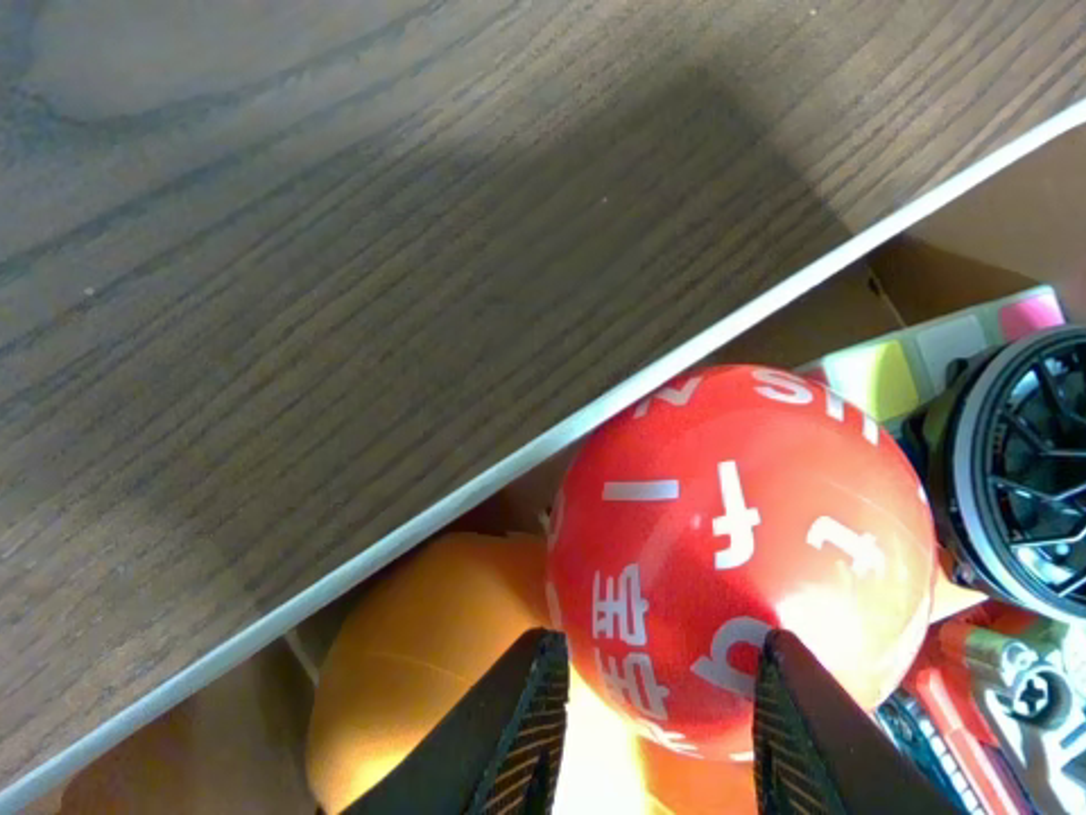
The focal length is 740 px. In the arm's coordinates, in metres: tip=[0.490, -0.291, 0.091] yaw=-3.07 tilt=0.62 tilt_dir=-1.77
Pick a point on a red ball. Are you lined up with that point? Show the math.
Red ball: at (743, 569)
Where the gripper would land if lowered straight down: (632, 664)
Offset right in the picture ≈ 0.013 m
Offset up in the picture ≈ 0.013 m
Picture right, in the arm's axes = (cos(yaw), sin(yaw)) = (cos(-3.07), sin(-3.07)) = (-0.997, -0.072)
Picture up, in the arm's axes = (-sin(yaw), cos(yaw)) = (0.072, -0.997)
Move = offset right × picture right + offset up × picture up = 0.013 × (-0.997, -0.072) + 0.013 × (0.072, -0.997) = (-0.012, -0.014) m
Target = tip + move = (0.490, -0.291) + (-0.012, -0.014) = (0.478, -0.305) m
Length of the move = √((-0.012)² + (-0.014)²) = 0.018 m
Lined up (within 0.02 m)? 0.018 < 0.02, so yes
